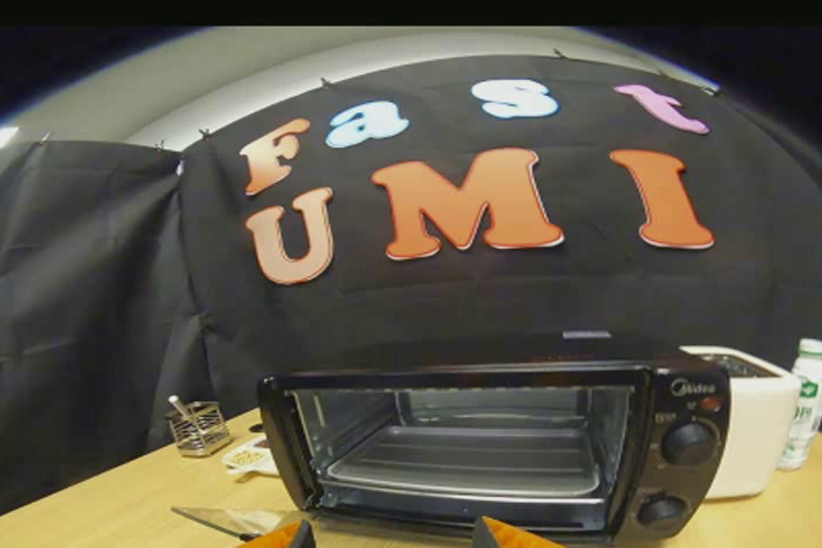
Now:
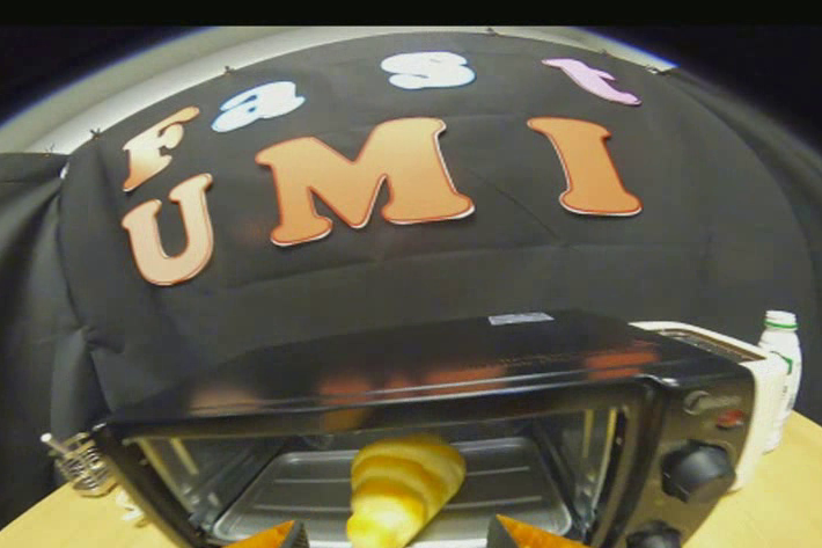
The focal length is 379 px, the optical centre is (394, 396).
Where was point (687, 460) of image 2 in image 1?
[677, 431]
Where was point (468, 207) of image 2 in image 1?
[559, 236]
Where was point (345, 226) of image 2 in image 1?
[452, 247]
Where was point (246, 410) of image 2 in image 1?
[373, 373]
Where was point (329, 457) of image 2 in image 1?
[423, 431]
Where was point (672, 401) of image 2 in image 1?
[661, 385]
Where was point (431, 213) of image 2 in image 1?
[526, 240]
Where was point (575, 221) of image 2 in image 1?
[653, 253]
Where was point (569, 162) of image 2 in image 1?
[648, 195]
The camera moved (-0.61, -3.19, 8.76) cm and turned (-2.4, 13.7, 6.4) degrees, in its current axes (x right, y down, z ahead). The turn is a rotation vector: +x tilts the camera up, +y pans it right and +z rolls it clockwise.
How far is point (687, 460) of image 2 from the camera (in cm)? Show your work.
In image 1: (677, 431)
Lens distortion: too large to triangulate
Depth by eye ≈ 13.0 cm
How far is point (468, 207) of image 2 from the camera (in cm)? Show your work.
In image 1: (559, 236)
Lens distortion: too large to triangulate
Depth by eye ≈ 60.3 cm
